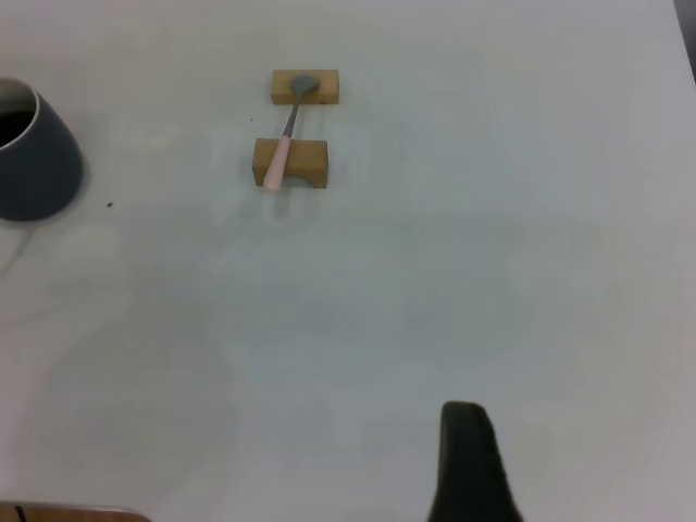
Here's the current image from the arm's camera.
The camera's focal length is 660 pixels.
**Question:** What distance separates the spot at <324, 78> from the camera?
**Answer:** About 60.1 centimeters

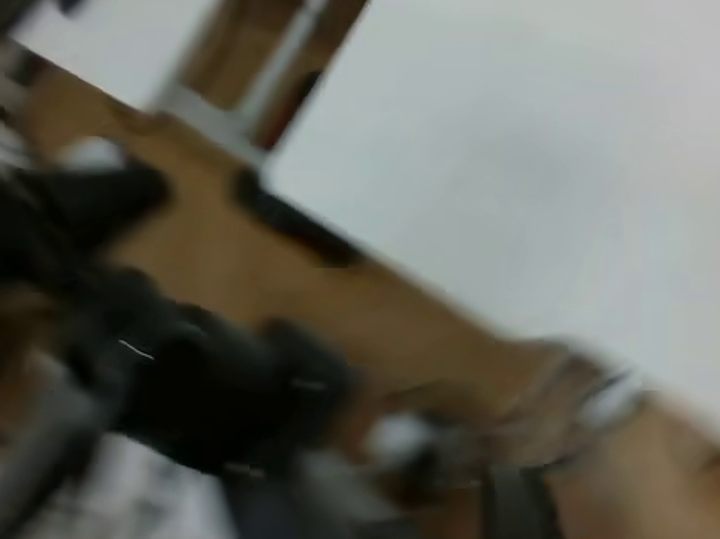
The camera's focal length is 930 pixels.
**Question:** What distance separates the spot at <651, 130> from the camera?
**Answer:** About 75.3 centimeters

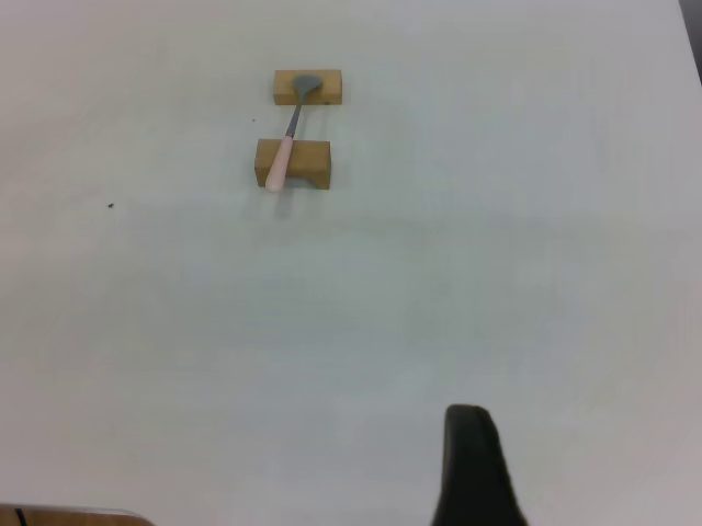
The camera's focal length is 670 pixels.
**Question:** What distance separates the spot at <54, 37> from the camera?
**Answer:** About 64.6 centimeters

